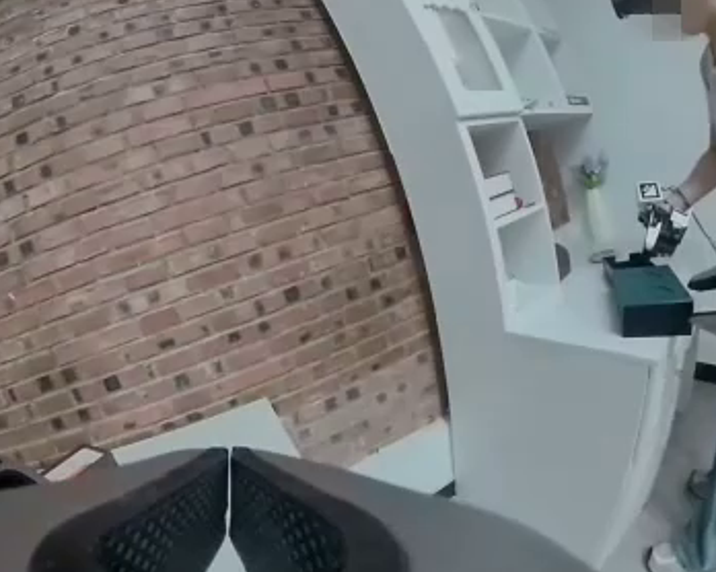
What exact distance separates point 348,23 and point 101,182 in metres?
0.84

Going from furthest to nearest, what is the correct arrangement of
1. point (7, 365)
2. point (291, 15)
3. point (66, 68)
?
point (291, 15) > point (66, 68) > point (7, 365)

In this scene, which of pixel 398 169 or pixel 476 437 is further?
pixel 476 437

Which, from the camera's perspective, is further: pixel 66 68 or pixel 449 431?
pixel 449 431

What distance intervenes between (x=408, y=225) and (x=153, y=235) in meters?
0.76

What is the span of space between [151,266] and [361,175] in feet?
2.16

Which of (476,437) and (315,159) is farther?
(476,437)

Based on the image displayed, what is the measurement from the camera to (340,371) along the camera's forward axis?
3.041ft

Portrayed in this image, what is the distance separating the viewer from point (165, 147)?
650 millimetres

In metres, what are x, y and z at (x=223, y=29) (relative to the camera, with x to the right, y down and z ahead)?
(-0.326, -0.773, 0.718)

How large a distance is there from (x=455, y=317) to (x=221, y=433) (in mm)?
712

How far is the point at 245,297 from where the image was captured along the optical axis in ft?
2.53

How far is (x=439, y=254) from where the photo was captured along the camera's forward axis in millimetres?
922

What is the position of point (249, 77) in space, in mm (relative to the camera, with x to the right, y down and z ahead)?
(-262, -604, 763)

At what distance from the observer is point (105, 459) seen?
0.40m

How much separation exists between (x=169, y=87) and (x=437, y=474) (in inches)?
61.19

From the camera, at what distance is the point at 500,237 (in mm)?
995

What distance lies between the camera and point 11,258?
44.4 centimetres

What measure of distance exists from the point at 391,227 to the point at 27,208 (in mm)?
1039

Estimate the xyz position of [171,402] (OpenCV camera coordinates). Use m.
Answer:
(-0.464, 0.311, 0.674)

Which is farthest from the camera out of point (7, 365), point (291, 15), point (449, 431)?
point (449, 431)

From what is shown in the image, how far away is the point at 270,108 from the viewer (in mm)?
796

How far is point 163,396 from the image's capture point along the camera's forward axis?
2.174 feet
